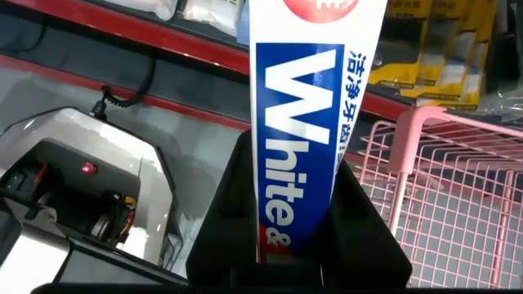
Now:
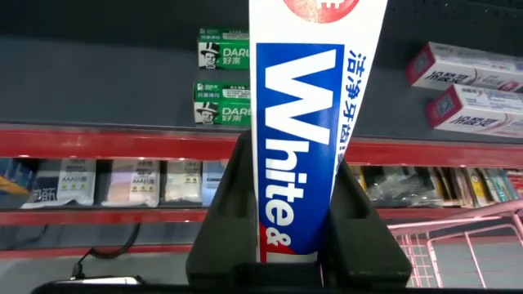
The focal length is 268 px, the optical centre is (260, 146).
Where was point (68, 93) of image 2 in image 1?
out of view
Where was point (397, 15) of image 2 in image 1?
out of view
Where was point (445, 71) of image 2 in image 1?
out of view
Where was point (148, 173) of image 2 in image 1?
out of view
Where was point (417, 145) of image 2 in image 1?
out of view
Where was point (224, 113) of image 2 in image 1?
out of view
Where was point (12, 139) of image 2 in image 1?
out of view
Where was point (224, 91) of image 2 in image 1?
out of view
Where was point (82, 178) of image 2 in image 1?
out of view
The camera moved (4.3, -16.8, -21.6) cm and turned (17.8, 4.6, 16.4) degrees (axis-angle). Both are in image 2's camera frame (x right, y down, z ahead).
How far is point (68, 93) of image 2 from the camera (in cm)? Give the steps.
Same point in image 1: out of view, so can't triangulate
Depth by eye ~ 33.7 cm
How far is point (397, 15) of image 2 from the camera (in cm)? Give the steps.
Same point in image 1: out of view, so can't triangulate
Depth by eye ~ 54.5 cm
